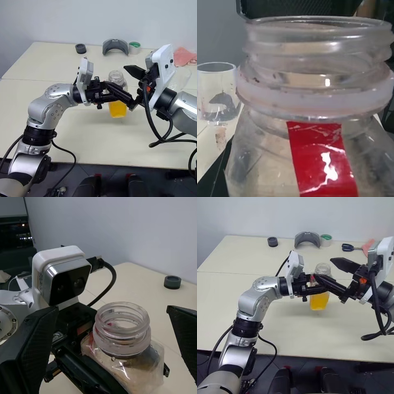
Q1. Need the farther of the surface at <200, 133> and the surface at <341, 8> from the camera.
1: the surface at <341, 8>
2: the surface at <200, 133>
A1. 2

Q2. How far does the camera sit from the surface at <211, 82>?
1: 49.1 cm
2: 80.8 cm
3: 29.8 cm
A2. 3

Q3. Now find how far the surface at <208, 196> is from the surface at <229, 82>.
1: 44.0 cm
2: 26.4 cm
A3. 2

